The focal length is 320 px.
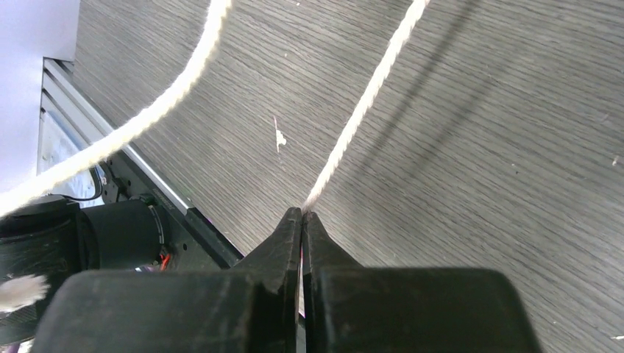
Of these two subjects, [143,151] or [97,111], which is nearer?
[143,151]

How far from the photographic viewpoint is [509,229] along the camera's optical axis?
144mm

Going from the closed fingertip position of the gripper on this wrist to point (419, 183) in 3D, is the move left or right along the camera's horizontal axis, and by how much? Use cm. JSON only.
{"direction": "right", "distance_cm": 6.1}

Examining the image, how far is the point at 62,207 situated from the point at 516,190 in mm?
282

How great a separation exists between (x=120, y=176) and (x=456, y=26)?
33.1 cm

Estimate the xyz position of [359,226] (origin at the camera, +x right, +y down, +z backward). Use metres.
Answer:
(0.030, 0.027, -0.188)

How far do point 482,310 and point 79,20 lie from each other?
471 millimetres

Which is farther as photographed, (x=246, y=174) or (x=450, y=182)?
(x=246, y=174)

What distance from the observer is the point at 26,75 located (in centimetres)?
41.3

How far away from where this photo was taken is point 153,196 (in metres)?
0.296

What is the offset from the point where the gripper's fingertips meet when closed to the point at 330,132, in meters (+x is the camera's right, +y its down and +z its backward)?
(0.017, -0.047, -0.042)

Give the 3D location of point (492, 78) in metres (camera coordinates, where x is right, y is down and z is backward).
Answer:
(0.082, -0.046, -0.141)

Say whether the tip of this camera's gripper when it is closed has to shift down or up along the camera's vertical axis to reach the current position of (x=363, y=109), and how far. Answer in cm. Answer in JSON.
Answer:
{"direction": "up", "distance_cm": 5.7}

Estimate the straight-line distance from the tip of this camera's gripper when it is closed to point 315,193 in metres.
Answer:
0.050

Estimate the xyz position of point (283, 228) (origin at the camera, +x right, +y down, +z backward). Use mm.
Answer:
(-9, 18, -117)

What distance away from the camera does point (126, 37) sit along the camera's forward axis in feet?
1.007

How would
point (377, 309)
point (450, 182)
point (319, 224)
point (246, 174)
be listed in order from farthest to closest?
point (246, 174), point (450, 182), point (319, 224), point (377, 309)

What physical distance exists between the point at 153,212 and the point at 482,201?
26.0 centimetres

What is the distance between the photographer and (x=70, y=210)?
0.754 feet

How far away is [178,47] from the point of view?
0.863 feet

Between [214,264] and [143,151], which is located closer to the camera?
[214,264]

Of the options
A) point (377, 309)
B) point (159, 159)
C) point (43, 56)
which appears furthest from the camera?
point (43, 56)

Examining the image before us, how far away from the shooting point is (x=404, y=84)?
0.163m

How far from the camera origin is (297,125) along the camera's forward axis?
0.672ft

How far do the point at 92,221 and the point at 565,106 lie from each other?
30.4 cm

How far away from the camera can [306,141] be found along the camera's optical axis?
0.664 ft

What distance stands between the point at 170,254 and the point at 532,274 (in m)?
0.271
